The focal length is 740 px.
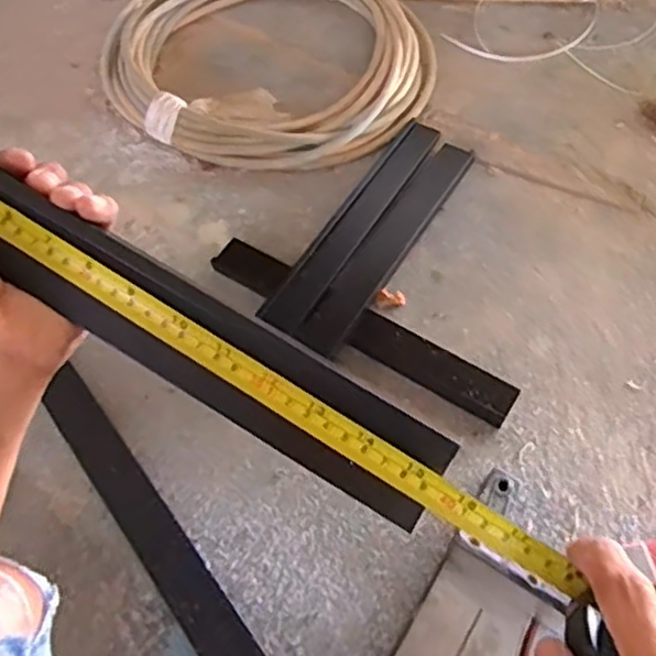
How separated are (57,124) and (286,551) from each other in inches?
25.73

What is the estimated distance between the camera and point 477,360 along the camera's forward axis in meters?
0.800

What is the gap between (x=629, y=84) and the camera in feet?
3.204

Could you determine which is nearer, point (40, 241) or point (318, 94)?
point (40, 241)

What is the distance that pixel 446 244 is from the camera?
0.867m

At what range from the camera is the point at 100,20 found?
1.084 m

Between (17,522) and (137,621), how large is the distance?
0.144 m

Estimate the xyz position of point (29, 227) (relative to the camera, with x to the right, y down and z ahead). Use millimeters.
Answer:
(-147, -51, 366)

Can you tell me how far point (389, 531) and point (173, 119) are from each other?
565 millimetres

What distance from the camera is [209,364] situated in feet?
1.163

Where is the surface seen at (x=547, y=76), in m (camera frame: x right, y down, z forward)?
(0.313, -0.357, 0.999)

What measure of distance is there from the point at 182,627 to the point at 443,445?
451mm

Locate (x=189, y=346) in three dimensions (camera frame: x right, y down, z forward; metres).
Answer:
(-0.065, 0.007, 0.356)

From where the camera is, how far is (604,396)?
77.7cm

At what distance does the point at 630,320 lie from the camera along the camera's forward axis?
0.809 metres

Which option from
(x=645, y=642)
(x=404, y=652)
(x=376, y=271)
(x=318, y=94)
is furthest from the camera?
(x=318, y=94)

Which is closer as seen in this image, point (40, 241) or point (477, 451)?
point (40, 241)

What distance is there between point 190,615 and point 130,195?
0.512 m

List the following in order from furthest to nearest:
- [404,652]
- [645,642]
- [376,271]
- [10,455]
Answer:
[376,271], [404,652], [10,455], [645,642]

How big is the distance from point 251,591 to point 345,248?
14.48 inches

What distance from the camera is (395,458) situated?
1.101ft

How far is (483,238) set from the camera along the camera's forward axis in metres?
0.867
